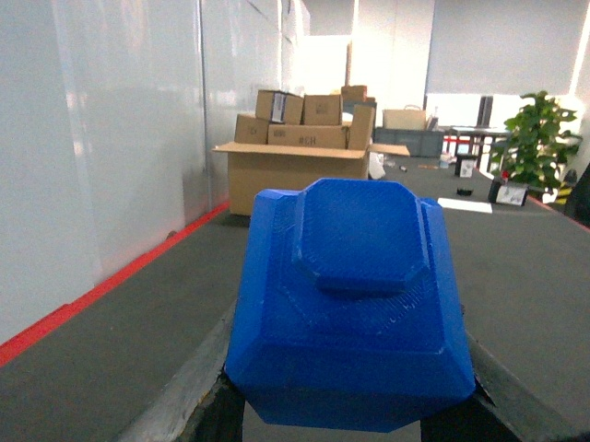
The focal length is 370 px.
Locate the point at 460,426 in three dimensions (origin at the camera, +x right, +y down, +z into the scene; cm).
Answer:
(2.9, 3.7, 7.0)

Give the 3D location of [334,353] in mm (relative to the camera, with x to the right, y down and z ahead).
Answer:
(5, 22, 65)

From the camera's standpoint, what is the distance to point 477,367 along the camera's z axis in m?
0.070

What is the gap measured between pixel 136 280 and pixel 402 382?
858 millimetres

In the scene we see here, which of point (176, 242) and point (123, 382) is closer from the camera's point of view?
point (123, 382)

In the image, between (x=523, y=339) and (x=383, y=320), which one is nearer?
(x=383, y=320)

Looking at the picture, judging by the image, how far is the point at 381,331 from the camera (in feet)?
0.213

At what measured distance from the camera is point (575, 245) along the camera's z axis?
1.139m

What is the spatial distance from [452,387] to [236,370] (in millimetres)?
39

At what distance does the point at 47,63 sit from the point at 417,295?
808 mm

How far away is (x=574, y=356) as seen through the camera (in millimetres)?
615

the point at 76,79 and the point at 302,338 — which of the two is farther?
the point at 76,79

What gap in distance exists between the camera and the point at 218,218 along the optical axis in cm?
128.5

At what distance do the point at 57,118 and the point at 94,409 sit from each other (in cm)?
51.5

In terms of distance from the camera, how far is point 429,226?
0.249 ft

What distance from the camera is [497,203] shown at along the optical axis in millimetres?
1619

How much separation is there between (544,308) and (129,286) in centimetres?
87.1

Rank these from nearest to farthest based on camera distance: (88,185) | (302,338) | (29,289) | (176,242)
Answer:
(302,338), (29,289), (88,185), (176,242)

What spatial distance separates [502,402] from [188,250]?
1005 millimetres

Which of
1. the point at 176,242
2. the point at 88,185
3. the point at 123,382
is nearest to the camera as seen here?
the point at 123,382

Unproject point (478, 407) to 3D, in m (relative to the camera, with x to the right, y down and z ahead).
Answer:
(0.031, 0.031, 0.065)

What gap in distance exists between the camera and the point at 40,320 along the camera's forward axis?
2.197ft

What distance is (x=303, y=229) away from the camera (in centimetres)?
6.9
